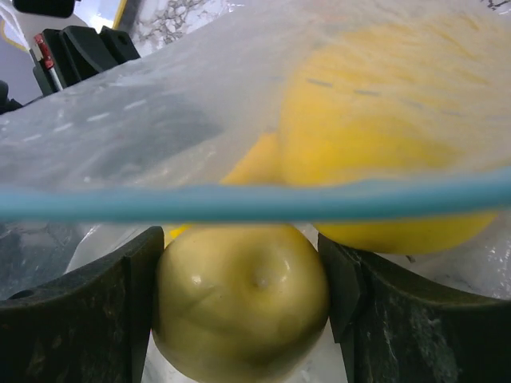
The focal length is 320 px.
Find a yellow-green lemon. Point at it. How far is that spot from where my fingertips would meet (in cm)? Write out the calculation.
Where the fingertips would meet: pixel (242, 231), depth ≈ 14.9 cm
Yellow-green lemon: pixel (240, 312), depth ≈ 10.3 cm
Forward = object depth - fingertip depth = 10.3 - 14.9 = -4.6 cm
Right of the fingertips ≈ 0.1 cm
Down from the fingertips ≈ 2.1 cm
Straight-line distance = sqrt(forward^2 + right^2 + down^2) = sqrt((-4.6)^2 + 0.1^2 + 2.1^2) = 5.1 cm
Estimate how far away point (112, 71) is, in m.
0.208
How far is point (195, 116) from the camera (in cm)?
21.2
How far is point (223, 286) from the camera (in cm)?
10.5
